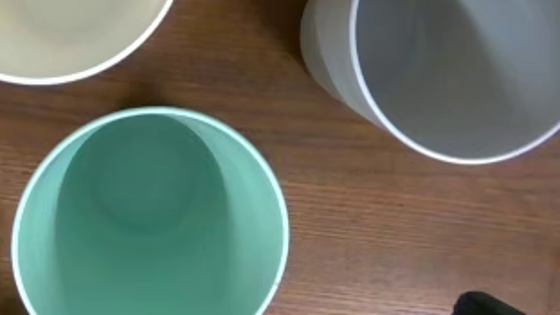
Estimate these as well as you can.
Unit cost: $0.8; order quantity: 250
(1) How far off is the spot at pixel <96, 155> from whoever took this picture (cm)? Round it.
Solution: 23 cm
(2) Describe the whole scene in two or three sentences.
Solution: Three open cups or similar round containers are seen from above on a brown wood-grain surface. One is mint green, one is grey and one is cream, and the grey and cream ones are cut off by the edges of the photo. A small part of a black object shows at the bottom right.
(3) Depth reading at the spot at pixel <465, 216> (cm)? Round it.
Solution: 28 cm
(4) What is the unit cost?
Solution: $0.8 per unit
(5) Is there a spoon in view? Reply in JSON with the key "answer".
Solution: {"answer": "no"}
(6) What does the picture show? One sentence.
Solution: It shows a green, a grey and a cream cup-like container on a brown wooden surface, with a bit of something black at the bottom right.
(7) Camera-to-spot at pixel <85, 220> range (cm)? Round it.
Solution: 23 cm
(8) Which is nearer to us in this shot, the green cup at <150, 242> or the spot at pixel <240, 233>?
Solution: the spot at pixel <240, 233>
